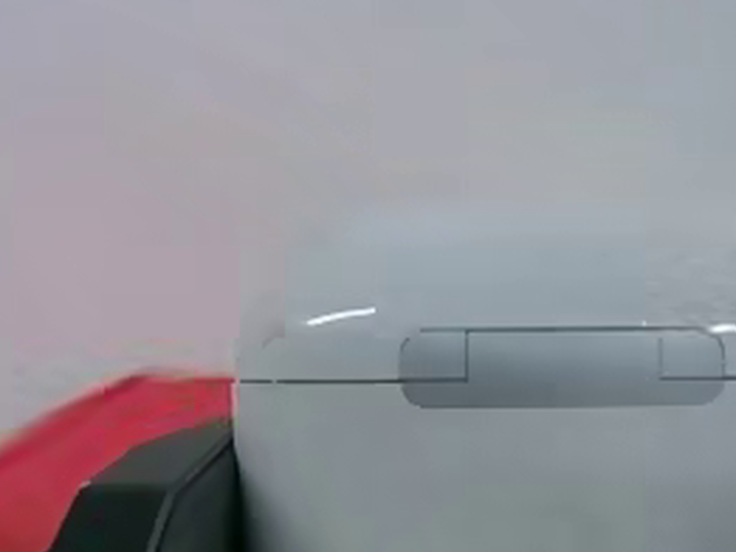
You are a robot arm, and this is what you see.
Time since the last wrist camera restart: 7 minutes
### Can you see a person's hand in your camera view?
No, no hand is visible.

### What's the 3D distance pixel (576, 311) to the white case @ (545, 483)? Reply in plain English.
Just about 0.5 inches.

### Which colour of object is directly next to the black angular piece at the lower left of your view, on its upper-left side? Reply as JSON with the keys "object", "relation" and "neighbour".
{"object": "black angular piece", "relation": "next to", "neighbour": "red object"}

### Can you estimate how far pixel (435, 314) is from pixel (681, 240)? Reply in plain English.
I get 0.8 inches.

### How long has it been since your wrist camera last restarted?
It has been 7 minutes since my wrist camera last restarted.

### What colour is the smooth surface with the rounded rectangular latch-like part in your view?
Light grey.

